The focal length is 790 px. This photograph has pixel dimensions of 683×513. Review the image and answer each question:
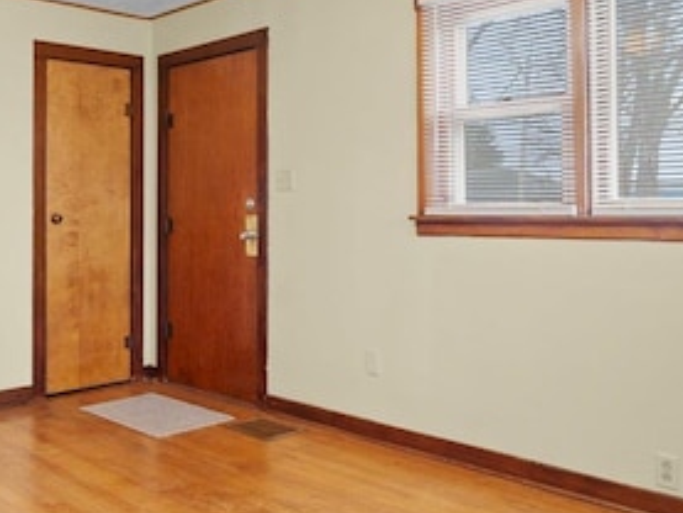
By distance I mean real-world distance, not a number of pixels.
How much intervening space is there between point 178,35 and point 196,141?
757 mm

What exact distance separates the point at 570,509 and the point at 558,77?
1.76m

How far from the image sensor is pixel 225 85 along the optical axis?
4.87m

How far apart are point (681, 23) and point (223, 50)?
2673mm

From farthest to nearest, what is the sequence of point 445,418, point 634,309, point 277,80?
point 277,80
point 445,418
point 634,309

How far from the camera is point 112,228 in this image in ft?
17.0

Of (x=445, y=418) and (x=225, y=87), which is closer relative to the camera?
(x=445, y=418)

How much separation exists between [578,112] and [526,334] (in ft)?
3.16

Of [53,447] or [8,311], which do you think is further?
[8,311]

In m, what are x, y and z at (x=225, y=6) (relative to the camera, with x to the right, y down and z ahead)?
(-0.74, -1.58, 4.83)

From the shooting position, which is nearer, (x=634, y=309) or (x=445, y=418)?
(x=634, y=309)

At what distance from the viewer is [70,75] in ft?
16.0

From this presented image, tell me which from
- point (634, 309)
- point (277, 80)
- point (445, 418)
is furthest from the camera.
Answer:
point (277, 80)

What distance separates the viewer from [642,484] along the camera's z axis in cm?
326

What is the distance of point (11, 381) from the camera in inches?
181

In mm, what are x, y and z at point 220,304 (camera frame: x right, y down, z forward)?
(-787, 304, 4976)

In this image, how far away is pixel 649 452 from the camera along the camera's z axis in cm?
324

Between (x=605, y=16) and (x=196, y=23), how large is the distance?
270 centimetres

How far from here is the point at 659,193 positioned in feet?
10.6

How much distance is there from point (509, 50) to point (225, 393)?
2666 millimetres

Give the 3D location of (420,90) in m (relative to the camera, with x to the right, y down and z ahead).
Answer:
(0.36, -0.81, 3.87)

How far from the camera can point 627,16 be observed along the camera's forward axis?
10.7 feet

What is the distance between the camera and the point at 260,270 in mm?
4696
